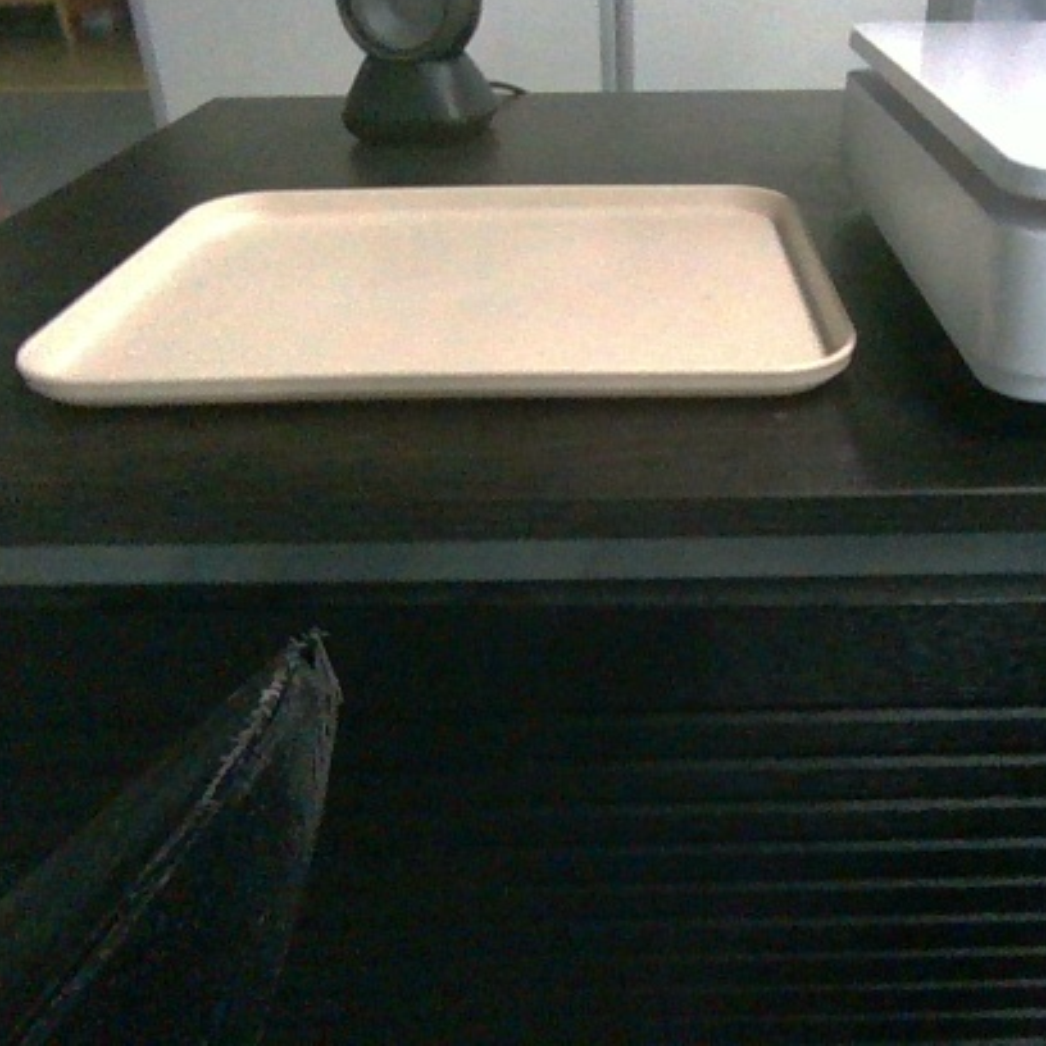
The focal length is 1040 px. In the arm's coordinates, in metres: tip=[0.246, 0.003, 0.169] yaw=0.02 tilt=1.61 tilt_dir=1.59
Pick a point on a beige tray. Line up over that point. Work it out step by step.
Beige tray: at (444, 293)
Where the gripper would land: below the image
Offset right in the image ≈ -0.099 m
Offset up in the image ≈ 0.351 m
Image right, in the arm's axes = (cos(yaw), sin(yaw)) = (cos(0.02), sin(0.02)) = (1.000, 0.020)
Image up, in the arm's axes = (-sin(yaw), cos(yaw)) = (-0.020, 1.000)
Move = offset right * image right + offset up * image up = -0.099 * (1.000, 0.020) + 0.351 * (-0.020, 1.000) = (-0.106, 0.349) m
Goal = tip + move = (0.246, 0.003) + (-0.106, 0.349) = (0.140, 0.352) m
Length of the move = sqrt((-0.106)^2 + 0.349^2) = 0.365 m
Lined up before the move (within 0.02 m)? 0.365 >= 0.02, so no
